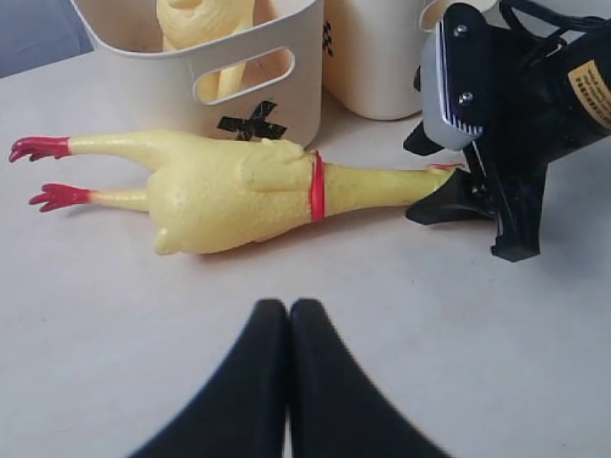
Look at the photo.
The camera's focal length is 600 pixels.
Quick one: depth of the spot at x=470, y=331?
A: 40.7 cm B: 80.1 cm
A
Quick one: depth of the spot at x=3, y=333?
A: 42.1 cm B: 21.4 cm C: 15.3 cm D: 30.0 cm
A
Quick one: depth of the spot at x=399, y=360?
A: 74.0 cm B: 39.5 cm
B
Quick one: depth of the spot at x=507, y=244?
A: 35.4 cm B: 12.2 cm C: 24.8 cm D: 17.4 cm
A
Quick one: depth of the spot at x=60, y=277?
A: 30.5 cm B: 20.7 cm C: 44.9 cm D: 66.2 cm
C
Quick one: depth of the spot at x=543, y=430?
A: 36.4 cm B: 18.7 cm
A
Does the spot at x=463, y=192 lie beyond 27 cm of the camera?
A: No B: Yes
B
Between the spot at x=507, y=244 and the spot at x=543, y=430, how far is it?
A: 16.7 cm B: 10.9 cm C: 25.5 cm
B
